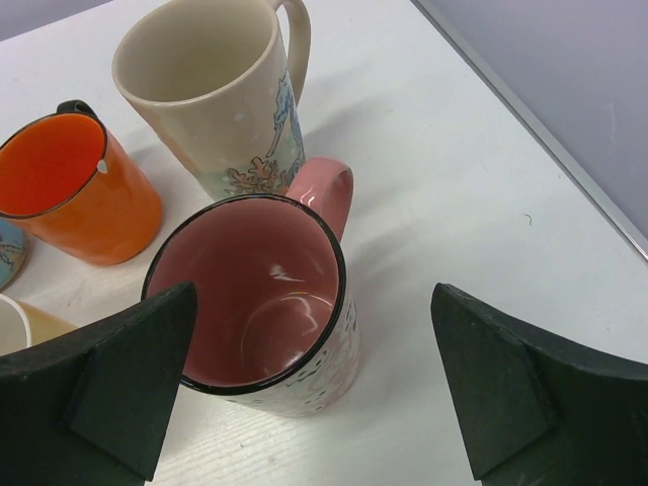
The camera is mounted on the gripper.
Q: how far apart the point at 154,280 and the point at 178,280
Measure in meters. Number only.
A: 0.015
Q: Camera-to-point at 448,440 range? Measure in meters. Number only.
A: 0.221
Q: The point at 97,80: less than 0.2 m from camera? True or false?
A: False.
